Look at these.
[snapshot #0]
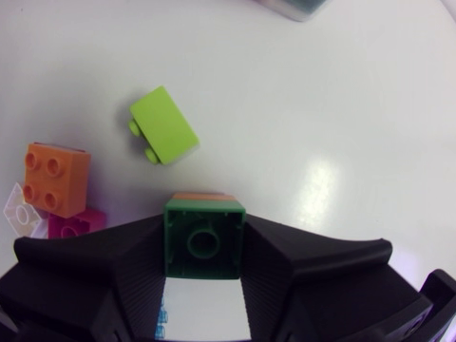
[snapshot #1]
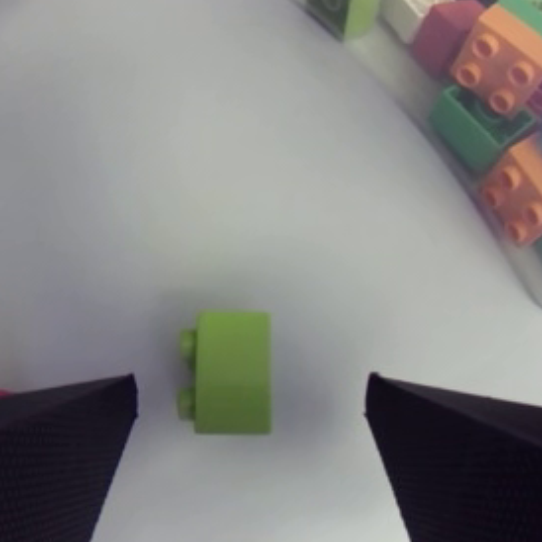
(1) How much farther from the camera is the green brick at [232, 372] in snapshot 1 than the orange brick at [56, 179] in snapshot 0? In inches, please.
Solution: 1.1
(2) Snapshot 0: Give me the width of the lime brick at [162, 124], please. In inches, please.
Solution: 0.8
